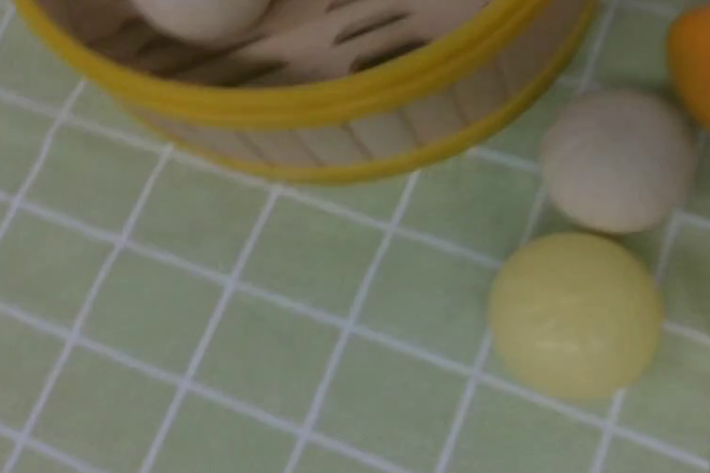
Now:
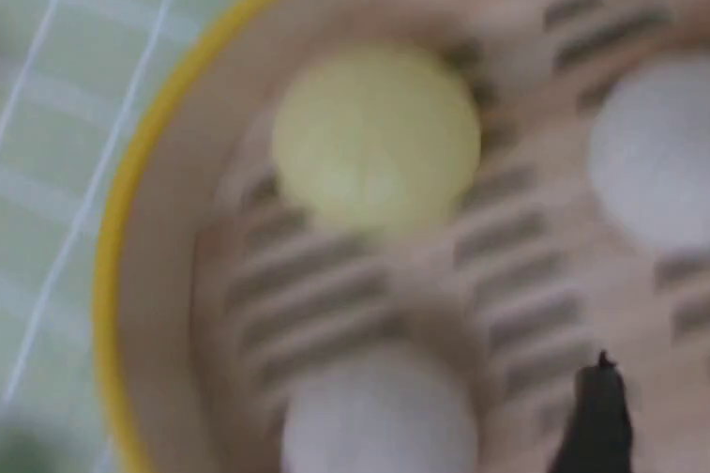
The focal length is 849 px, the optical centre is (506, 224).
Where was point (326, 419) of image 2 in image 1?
out of view
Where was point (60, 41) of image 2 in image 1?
out of view
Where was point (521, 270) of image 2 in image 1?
out of view
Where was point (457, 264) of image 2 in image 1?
out of view
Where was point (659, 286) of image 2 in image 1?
out of view
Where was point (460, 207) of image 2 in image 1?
out of view
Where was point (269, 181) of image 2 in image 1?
out of view
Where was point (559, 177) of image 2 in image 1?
out of view
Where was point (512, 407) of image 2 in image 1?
out of view
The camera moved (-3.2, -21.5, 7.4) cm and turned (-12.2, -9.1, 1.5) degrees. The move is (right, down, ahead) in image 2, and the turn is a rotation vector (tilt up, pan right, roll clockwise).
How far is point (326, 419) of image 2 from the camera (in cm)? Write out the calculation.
Match in image 1: out of view, so can't triangulate
Depth ≈ 20.8 cm
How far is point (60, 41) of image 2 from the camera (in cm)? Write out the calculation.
Match in image 1: out of view, so can't triangulate
Depth ≈ 31.7 cm
